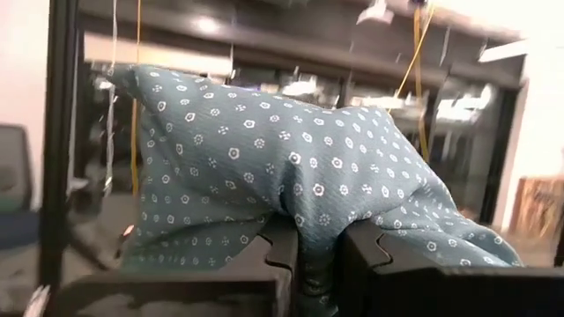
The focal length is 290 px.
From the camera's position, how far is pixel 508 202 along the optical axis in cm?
405.6

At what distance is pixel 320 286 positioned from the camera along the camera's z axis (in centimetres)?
8.7

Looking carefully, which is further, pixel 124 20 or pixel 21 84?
pixel 124 20

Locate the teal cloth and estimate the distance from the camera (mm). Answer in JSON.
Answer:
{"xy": [310, 231], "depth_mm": 81}

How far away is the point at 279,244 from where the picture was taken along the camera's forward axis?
0.222 ft

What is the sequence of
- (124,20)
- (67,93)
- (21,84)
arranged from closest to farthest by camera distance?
1. (67,93)
2. (21,84)
3. (124,20)

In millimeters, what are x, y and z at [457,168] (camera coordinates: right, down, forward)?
(2387, 137, 3989)

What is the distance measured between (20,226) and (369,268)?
2686 millimetres

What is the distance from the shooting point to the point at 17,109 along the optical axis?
2.34 meters

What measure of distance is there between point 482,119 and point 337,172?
4.63 m

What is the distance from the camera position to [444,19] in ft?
11.38

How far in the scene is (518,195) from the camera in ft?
13.25

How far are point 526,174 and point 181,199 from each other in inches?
200.70

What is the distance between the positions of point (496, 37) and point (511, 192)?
215.1cm

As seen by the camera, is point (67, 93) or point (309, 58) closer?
point (67, 93)

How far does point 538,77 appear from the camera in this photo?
3.70 m

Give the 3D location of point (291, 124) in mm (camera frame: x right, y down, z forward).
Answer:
(1, -11, 92)

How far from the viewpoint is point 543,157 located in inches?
150.61
